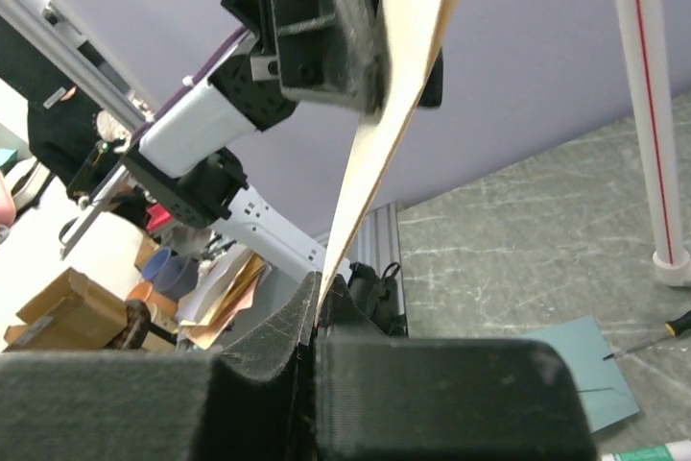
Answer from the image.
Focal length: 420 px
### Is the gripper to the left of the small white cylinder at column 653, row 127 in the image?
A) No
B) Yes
B

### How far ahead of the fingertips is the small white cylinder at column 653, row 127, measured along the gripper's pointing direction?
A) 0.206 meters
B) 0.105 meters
A

